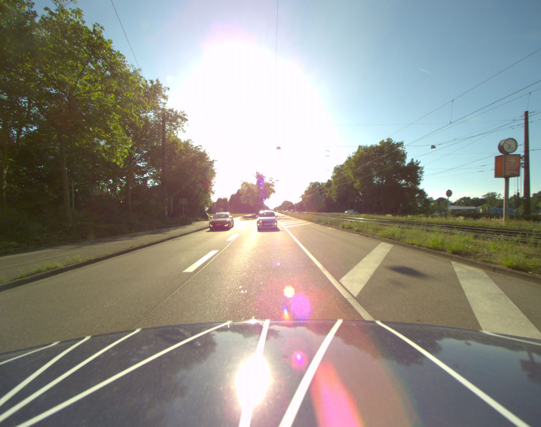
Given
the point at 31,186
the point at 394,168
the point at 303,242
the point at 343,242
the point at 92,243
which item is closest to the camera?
the point at 343,242

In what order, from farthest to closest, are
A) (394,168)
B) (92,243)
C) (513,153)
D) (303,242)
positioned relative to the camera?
(394,168), (513,153), (92,243), (303,242)

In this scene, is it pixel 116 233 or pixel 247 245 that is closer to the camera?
pixel 247 245

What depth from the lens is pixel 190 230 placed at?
1798cm

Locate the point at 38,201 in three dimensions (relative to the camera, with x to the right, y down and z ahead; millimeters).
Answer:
(-18163, -921, 16539)

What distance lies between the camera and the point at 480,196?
36941mm

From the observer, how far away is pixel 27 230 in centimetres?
922

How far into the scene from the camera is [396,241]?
8365mm

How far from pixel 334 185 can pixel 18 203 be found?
64111 millimetres

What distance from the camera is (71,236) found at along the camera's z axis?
10600 mm

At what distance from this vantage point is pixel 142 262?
24.4 ft

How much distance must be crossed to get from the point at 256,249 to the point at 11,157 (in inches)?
794

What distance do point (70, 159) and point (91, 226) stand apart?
718 cm

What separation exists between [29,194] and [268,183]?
44408 millimetres

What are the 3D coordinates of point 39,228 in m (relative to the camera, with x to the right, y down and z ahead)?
(-10.67, 0.70, 9.79)

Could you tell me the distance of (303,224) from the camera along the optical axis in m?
19.4

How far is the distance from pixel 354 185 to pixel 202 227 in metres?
54.0

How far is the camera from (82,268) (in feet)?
21.6

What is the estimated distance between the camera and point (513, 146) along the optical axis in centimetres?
1305

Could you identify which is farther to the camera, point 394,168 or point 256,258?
point 394,168

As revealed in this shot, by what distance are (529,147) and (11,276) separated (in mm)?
39612

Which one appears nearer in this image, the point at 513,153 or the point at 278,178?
the point at 513,153

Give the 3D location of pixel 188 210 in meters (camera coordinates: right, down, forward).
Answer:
(-15.67, -0.61, 40.88)
